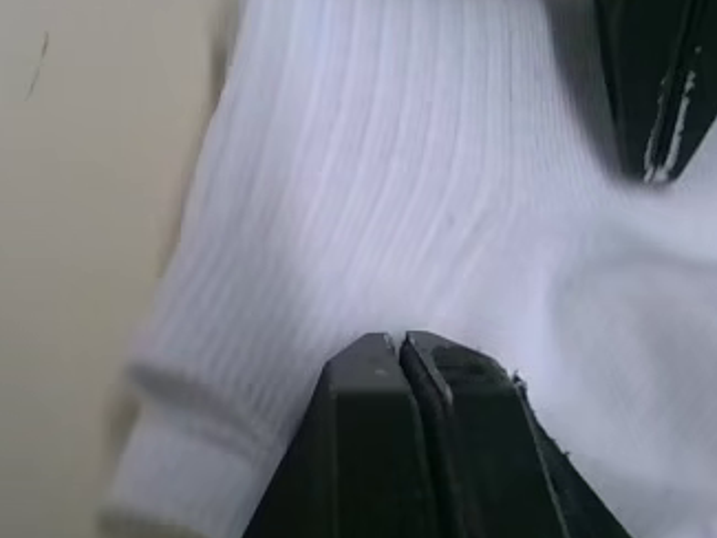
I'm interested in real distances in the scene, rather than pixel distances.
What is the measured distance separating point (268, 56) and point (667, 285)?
2.28 inches

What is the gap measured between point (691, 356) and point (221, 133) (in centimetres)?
6.2

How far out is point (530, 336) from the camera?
103 mm

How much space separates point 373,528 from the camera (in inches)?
2.46

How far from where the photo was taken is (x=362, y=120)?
0.110 metres

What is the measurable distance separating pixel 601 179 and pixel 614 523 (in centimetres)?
6.1

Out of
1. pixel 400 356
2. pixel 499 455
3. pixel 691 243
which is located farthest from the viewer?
pixel 691 243

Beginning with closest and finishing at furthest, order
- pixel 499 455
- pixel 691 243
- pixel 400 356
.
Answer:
pixel 499 455 < pixel 400 356 < pixel 691 243

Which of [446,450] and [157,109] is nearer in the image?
[446,450]

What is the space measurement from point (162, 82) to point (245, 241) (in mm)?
47

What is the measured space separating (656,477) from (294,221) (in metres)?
0.049

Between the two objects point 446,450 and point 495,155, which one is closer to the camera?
point 446,450

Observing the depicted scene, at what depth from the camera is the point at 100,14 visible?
0.142 metres

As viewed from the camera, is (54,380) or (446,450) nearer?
(446,450)

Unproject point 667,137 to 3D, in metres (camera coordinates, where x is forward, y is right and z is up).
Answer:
(0.116, 0.040, 0.017)

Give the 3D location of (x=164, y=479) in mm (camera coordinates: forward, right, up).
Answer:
(88, -20, -21)

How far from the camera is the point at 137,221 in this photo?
0.396 ft

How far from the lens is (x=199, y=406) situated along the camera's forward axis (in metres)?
0.089

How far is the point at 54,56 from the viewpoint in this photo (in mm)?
137

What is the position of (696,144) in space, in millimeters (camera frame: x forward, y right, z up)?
(115, 44, 16)

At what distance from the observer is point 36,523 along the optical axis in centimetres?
10.0

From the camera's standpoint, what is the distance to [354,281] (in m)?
0.101

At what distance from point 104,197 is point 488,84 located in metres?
0.056
